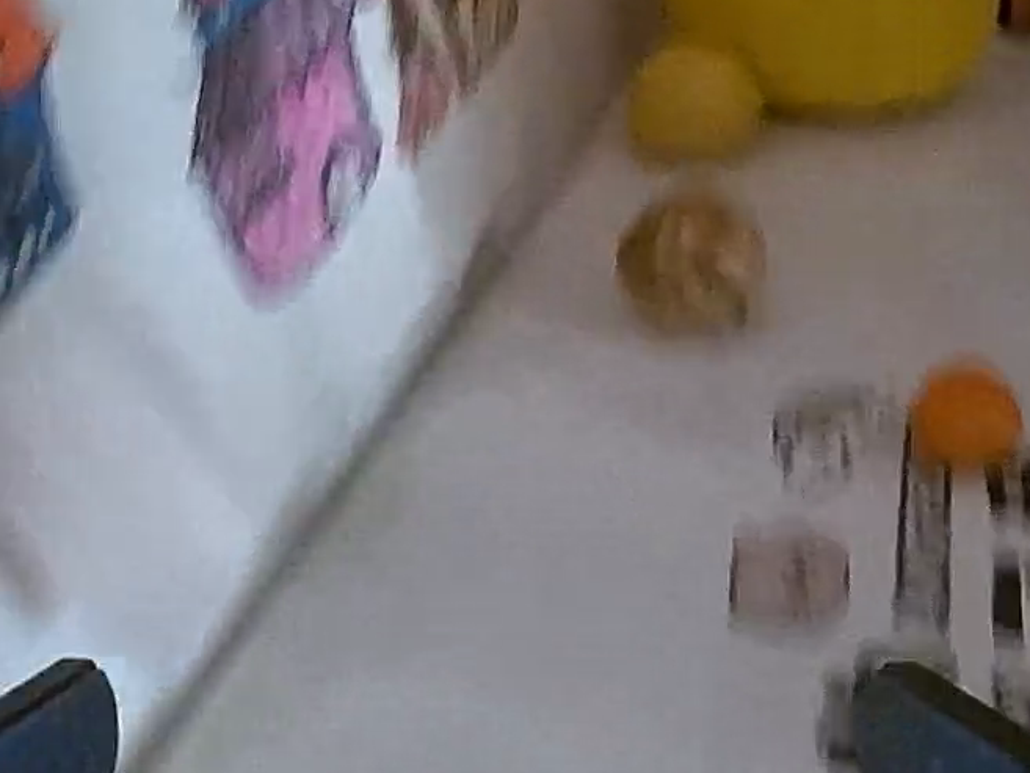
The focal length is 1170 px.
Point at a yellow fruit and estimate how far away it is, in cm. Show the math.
Location: (698, 105)
Edges: (629, 102), (762, 102)
Span in the image = 762 - 629 = 133 px
Physical span ≈ 6.1 cm
Depth = focal length × physical span / span in the image = 1170 × 6.1 / 133 = 53.7 cm
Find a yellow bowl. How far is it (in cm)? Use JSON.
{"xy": [864, 21], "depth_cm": 49.0}
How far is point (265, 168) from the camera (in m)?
0.291
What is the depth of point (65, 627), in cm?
24.1
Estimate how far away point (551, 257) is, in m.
0.459
